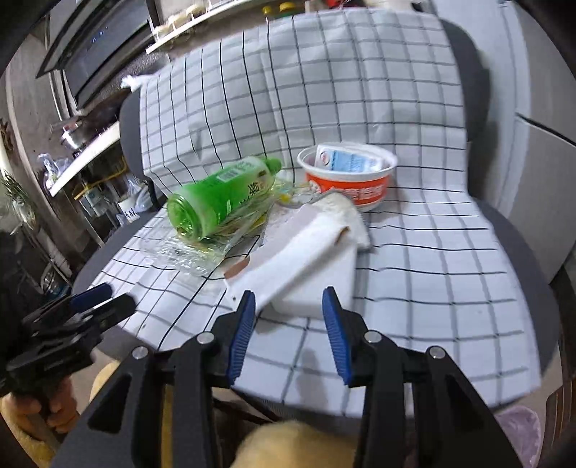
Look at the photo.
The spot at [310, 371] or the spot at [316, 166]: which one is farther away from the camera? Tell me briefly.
The spot at [316, 166].
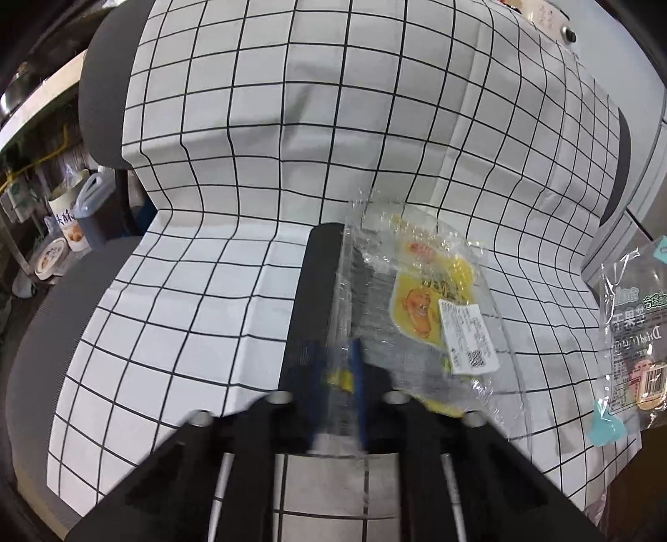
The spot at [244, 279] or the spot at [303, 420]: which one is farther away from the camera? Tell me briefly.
The spot at [244, 279].
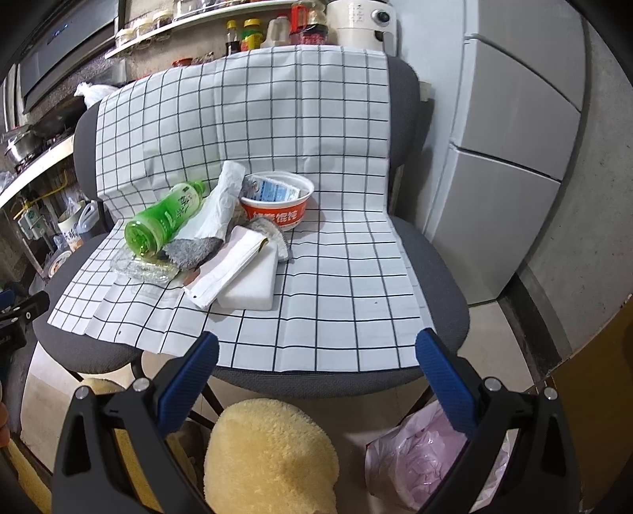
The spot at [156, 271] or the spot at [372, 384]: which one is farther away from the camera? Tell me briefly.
The spot at [156, 271].
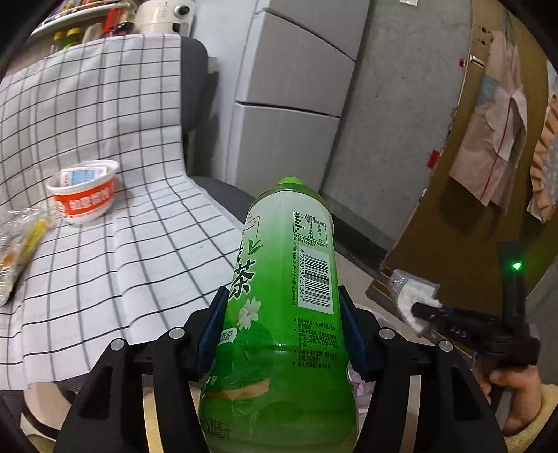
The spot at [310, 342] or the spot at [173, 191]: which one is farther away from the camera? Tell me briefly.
The spot at [173, 191].
